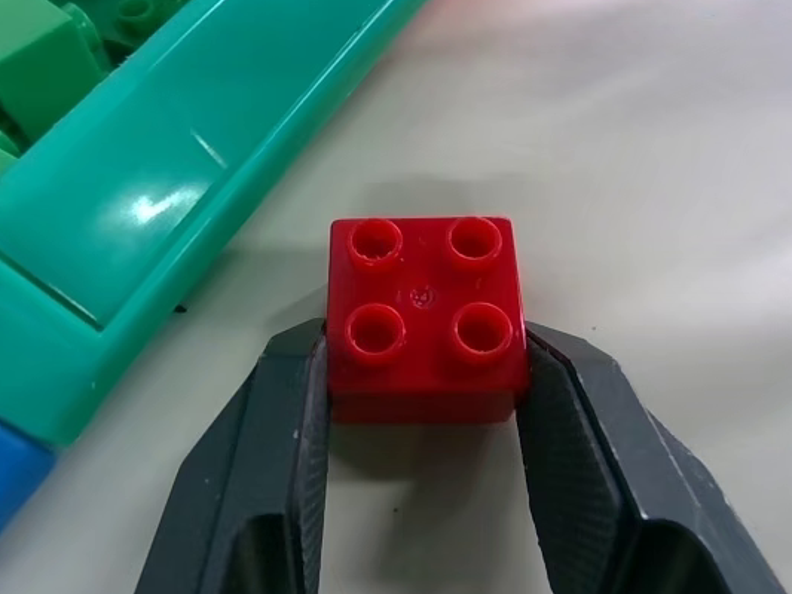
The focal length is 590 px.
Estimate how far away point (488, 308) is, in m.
0.084
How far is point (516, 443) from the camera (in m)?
0.101
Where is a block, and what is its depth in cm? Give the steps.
Position in the image: (425, 305)
Endpoints: (425, 219), (428, 423)
Apparent size = sqrt((428 - 425)^2 + (423 - 219)^2) = 204 px
Actual size ≈ 3.2 cm
Distance from the camera = focal length * actual size / apparent size = 590 * 3.2 / 204 = 9.3 cm
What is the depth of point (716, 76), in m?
0.133
